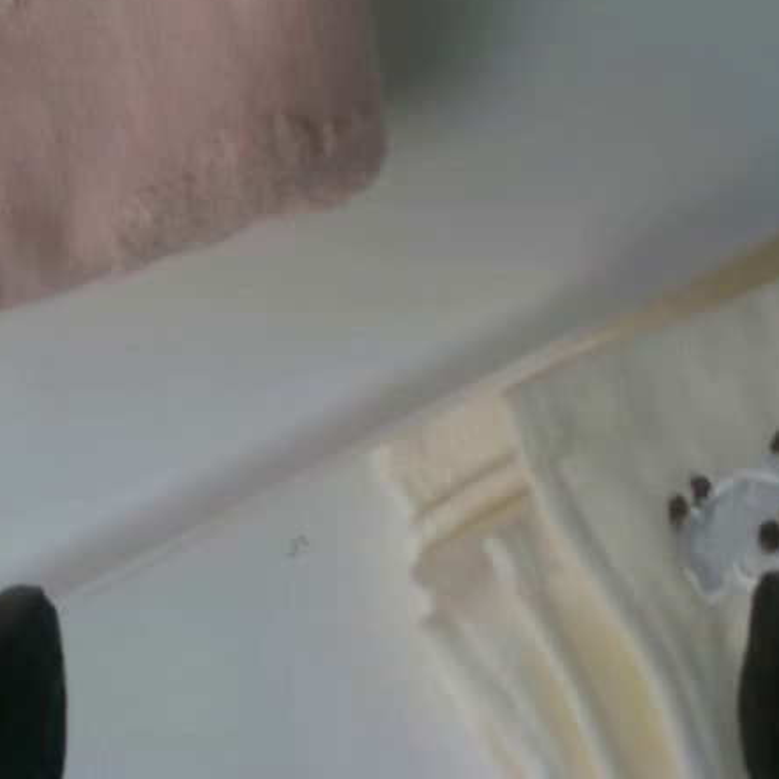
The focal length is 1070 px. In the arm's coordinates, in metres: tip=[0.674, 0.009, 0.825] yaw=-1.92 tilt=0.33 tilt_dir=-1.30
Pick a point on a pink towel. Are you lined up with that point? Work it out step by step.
Pink towel: at (30, 115)
Where the gripper would land: (257, 430)
Error right in the image ≈ -0.036 m
Error up in the image ≈ 0.057 m
Image right, in the arm's axes = (cos(yaw), sin(yaw)) = (cos(-1.92), sin(-1.92)) = (-0.342, -0.940)
Image up, in the arm's axes = (-sin(yaw), cos(yaw)) = (0.940, -0.342)
Move = error right × image right + error up × image up = -0.036 × (-0.342, -0.940) + 0.057 × (0.940, -0.342) = (0.066, 0.014) m
New position = tip + move = (0.674, 0.009) + (0.066, 0.014) = (0.740, 0.023) m
Distance to move = √(0.066² + 0.014²) = 0.067 m
Lined up (within 0.02 m)? 0.067 ≥ 0.02, so no
